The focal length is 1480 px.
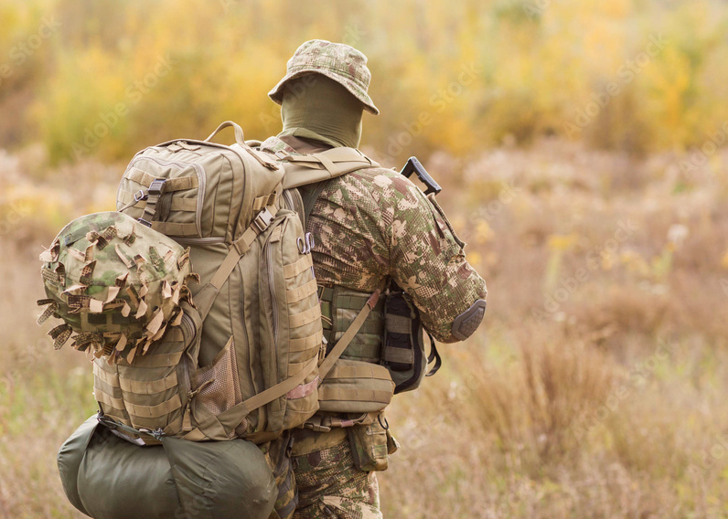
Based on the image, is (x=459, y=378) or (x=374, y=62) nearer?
(x=459, y=378)

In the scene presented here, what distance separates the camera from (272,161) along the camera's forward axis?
148 inches

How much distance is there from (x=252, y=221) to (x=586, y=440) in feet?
16.0

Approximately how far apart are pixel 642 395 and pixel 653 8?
73.6m

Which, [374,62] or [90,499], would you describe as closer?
[90,499]

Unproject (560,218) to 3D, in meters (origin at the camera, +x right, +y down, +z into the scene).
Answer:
(2.63, -0.55, 19.79)

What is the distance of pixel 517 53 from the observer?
49547mm

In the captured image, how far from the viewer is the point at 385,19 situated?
7915 cm

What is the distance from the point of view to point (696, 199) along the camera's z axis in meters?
21.1

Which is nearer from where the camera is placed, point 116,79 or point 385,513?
point 385,513

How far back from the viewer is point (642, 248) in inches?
704

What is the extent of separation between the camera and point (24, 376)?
33.2 feet

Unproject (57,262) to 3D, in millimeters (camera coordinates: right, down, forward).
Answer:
(-667, 7, 3210)

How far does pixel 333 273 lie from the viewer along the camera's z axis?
4.12 m

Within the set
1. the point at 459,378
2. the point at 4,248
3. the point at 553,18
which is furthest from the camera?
the point at 553,18

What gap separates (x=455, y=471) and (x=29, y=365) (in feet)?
12.8

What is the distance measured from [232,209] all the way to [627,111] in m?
35.8

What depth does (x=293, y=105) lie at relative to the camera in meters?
4.35

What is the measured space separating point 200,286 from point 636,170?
29.0 m

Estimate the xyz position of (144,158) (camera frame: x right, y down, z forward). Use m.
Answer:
(-0.54, -0.25, 3.66)

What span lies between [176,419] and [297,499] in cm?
78

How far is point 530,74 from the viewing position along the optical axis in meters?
42.6

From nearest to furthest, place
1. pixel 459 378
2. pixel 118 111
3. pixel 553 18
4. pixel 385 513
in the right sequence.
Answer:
pixel 385 513 → pixel 459 378 → pixel 118 111 → pixel 553 18
